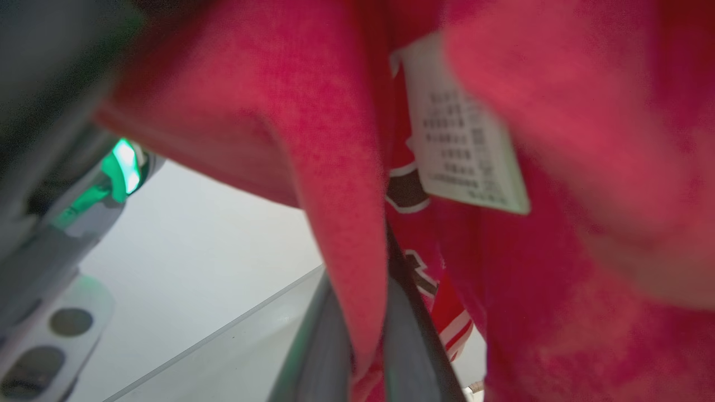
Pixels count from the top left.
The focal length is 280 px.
**Question:** Point (227, 255) and point (258, 272): distance? Give it in cm. Leave out the unit.
**Answer:** 6.7

**Question:** Depth reading at point (258, 272)? Give it in cm. Leave out the unit.
**Answer:** 53.9

**Question:** From the camera, how far is point (227, 255)? Give it in cm. Leave out the unit.
**Answer:** 51.3

